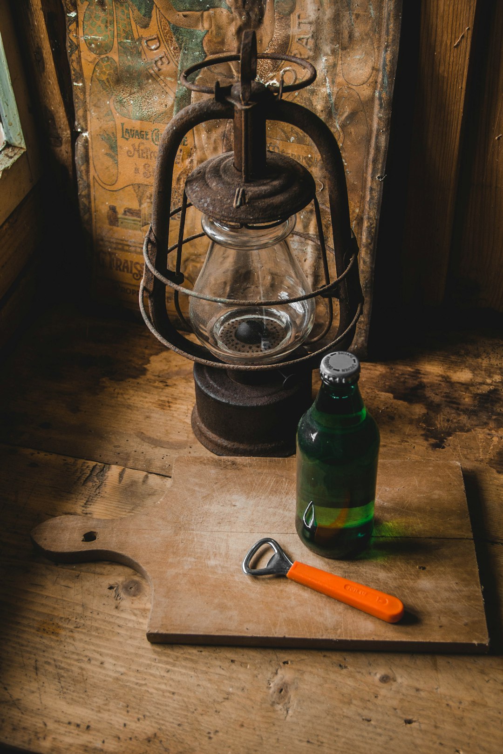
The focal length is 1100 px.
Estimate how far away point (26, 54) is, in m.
1.066
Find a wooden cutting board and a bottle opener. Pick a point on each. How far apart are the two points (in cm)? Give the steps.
Wooden cutting board: at (284, 608), depth: about 83.2 cm
Bottle opener: at (326, 583), depth: about 83.2 cm
Gap across the image: about 3.6 cm
Depth gap = 83.2 - 83.2 = 0.0 cm
Straight-line distance = sqrt(gap across the image^2 + depth gap^2) = sqrt(3.6^2 + 0.0^2) = 3.6 cm
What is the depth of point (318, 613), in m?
0.828
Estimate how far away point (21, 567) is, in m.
0.885
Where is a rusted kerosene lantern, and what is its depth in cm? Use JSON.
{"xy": [251, 264], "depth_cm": 97.4}
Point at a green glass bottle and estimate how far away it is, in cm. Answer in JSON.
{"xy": [336, 464], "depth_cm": 82.7}
